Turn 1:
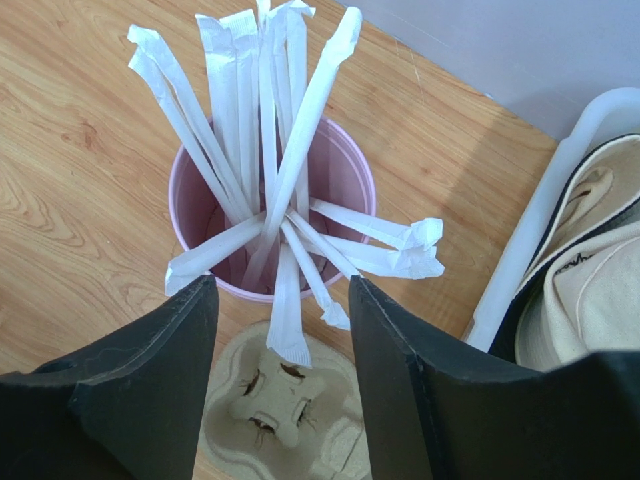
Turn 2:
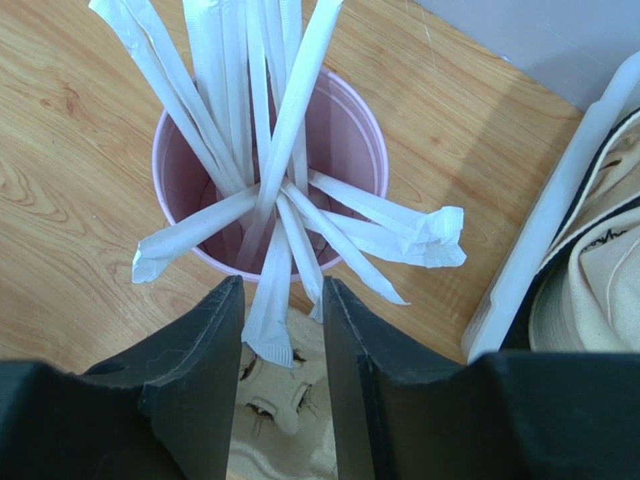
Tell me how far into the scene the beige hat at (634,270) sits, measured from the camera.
0.219 meters or so.

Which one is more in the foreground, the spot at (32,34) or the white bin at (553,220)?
It looks like the white bin at (553,220) is nearer.

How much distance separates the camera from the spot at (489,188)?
I'd estimate 0.373 meters.

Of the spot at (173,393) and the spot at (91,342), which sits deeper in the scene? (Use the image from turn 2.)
Farther: the spot at (91,342)

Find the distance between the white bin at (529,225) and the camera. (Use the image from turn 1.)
Close to 0.288 meters.

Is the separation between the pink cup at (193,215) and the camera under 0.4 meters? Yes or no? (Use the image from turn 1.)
Yes

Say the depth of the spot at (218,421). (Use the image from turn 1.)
Maybe 0.291 meters.

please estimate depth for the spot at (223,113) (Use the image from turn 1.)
Roughly 0.213 meters.

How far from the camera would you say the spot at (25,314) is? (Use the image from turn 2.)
That's 0.308 meters.

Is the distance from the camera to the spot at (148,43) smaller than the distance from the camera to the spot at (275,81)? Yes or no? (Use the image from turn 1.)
Yes

